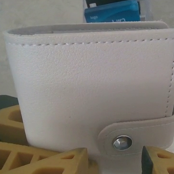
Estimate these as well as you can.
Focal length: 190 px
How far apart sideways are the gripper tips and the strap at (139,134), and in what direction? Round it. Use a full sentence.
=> Measured left/right from the fingertips, the strap at (139,134) sits 1 cm right.
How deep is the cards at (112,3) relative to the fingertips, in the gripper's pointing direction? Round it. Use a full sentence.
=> The forward distance from the fingertips along the gripper's pointing direction to the cards at (112,3) is 24 cm.
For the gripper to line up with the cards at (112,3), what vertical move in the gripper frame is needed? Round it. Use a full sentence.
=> In the eye-in-hand camera, the up/down gap between the gripper's aim and the cards at (112,3) is 6 cm up.
